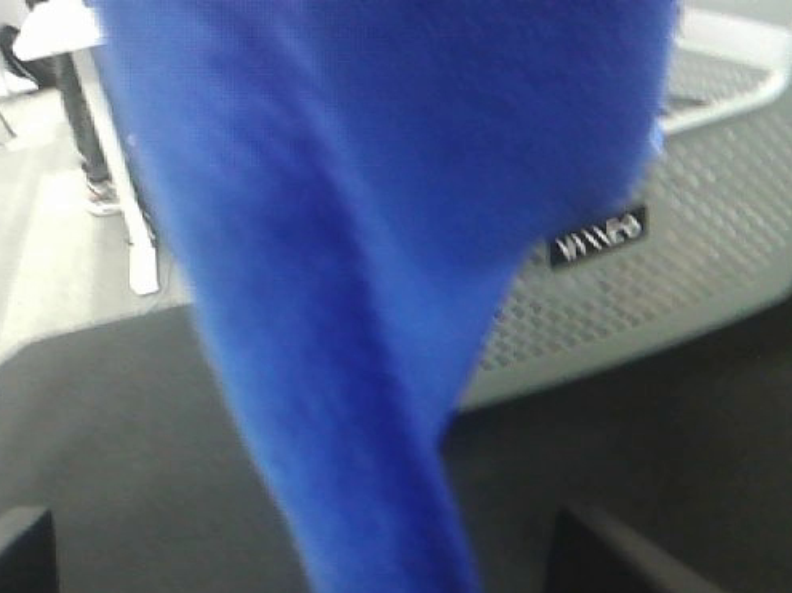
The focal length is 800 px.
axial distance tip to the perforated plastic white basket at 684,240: 13.6 inches
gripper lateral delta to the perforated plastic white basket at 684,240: right by 8.9 inches
